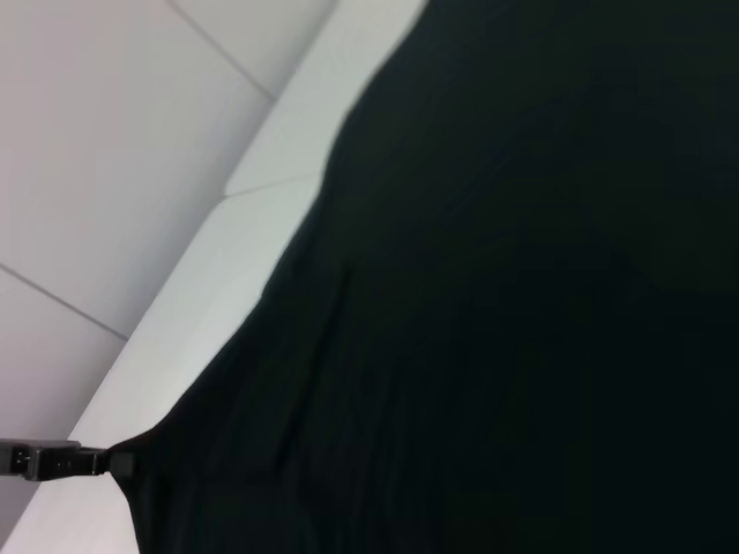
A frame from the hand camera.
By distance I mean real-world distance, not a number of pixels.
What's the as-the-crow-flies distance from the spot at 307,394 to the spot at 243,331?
The distance is about 140 mm.

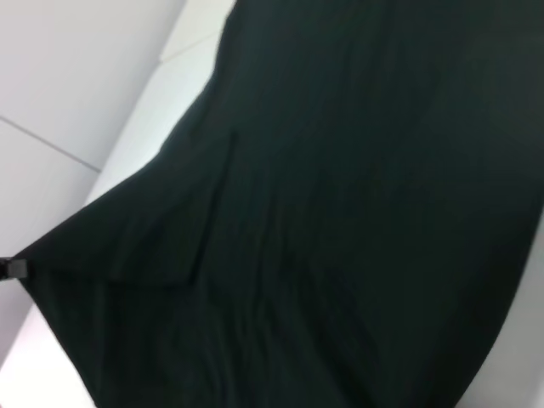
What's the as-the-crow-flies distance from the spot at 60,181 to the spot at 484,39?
The distance is about 781 mm.

